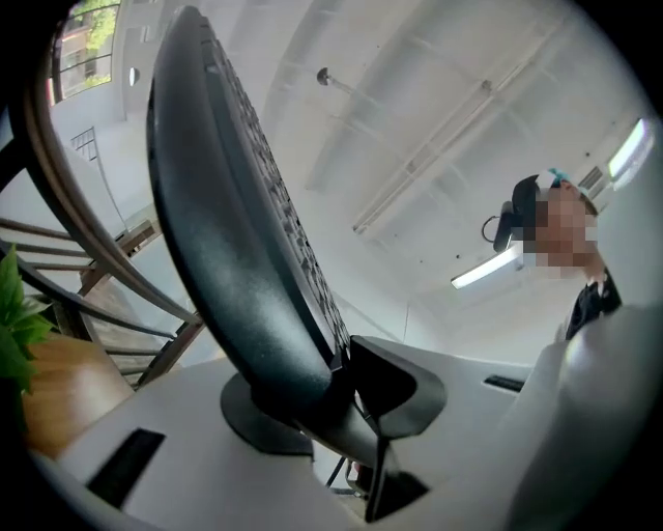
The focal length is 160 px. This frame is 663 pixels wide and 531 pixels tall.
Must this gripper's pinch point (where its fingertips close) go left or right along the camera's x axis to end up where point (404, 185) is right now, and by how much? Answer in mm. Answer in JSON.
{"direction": "right", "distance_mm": 1013}

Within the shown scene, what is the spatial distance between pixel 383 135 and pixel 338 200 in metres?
1.31

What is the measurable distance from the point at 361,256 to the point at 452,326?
2.60m

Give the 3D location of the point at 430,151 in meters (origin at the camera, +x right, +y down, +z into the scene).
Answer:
(1.264, -1.462, 1.585)

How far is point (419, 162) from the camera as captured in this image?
1.75 meters

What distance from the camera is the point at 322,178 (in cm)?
257.1

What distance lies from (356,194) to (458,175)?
61.40 inches

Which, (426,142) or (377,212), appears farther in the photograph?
(377,212)

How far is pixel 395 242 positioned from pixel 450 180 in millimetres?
1311

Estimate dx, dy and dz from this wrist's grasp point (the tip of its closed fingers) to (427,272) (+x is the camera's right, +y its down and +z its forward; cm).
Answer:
(175.1, 9.7, 256.3)

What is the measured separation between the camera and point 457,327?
107.41 inches

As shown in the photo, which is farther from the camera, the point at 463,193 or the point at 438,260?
the point at 438,260

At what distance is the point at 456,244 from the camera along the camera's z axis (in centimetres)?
212.2

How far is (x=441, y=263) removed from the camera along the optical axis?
7.987 feet

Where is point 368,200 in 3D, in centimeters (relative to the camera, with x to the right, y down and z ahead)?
(58.6, -106.2, 247.8)

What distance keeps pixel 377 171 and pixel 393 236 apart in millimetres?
1115

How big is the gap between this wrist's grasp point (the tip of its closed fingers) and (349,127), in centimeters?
272.4

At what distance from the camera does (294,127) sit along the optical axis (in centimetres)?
208.8

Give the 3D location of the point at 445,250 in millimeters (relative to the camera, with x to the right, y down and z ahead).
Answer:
(1872, -228, 2272)

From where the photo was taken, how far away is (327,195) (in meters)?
2.74

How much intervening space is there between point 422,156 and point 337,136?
4.208ft

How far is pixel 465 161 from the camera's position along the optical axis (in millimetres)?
1436

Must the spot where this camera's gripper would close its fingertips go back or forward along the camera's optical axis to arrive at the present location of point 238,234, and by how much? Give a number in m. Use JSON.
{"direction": "back", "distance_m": 0.061}

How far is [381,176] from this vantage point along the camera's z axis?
7.034 feet

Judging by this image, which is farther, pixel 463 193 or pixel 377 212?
pixel 377 212
